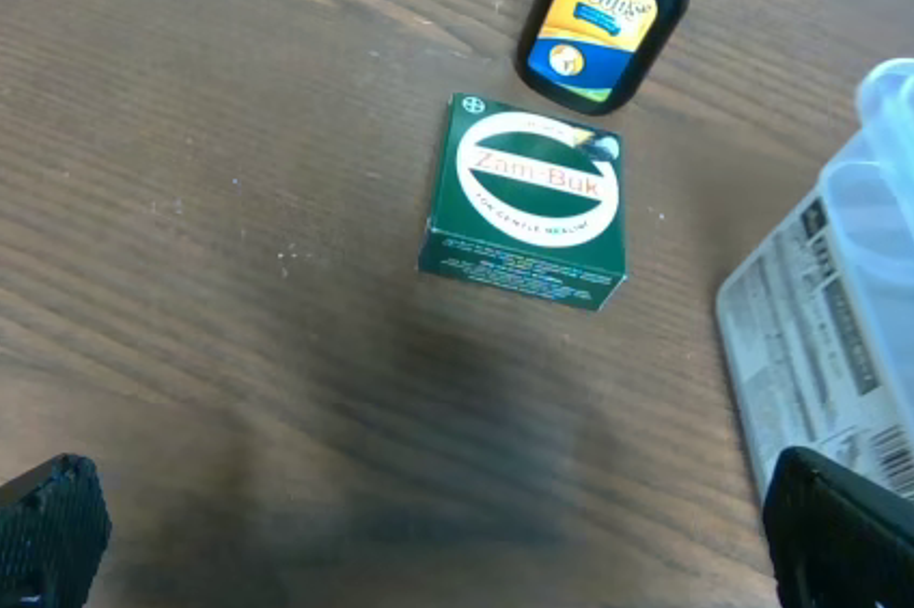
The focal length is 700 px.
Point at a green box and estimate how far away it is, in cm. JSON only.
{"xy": [529, 205], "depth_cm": 22.6}
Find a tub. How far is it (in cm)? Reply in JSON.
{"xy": [880, 261], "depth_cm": 16.4}
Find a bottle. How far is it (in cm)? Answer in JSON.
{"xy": [606, 11], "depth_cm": 25.3}
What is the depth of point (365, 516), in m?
0.19
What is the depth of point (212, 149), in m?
0.25
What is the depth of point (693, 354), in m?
0.24
